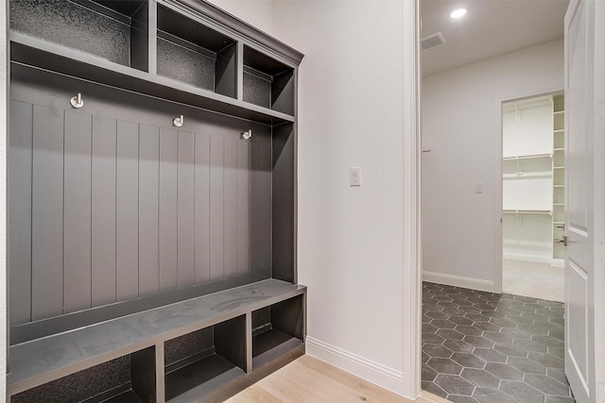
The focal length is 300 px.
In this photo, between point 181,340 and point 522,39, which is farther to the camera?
point 522,39

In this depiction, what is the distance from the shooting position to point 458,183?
3920 millimetres

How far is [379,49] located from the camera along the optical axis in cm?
183

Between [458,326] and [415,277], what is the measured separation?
1398mm

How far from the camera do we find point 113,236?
157 centimetres

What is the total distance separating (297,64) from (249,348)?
6.47 ft

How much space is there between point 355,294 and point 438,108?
128 inches

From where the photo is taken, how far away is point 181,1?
154 cm

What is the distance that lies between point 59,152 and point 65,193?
19 cm

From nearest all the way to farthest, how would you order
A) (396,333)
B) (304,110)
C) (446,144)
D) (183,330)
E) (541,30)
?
(183,330) < (396,333) < (304,110) < (541,30) < (446,144)

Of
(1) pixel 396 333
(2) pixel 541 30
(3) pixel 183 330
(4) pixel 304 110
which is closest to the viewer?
(3) pixel 183 330

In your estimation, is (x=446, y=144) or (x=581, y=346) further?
(x=446, y=144)

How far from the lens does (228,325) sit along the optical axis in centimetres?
188

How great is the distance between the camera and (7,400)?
103 centimetres

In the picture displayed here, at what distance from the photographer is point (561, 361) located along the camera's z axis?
2070mm

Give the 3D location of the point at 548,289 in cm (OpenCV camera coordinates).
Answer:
(309, 110, 376)

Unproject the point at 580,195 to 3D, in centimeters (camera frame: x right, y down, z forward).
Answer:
(143, -3, 154)

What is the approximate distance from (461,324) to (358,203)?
1.75m

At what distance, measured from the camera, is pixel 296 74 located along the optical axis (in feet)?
7.36

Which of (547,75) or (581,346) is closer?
(581,346)

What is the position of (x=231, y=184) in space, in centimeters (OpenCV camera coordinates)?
(-50, -12, 211)

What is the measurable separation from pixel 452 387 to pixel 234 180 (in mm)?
1909

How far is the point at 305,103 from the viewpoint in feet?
7.27
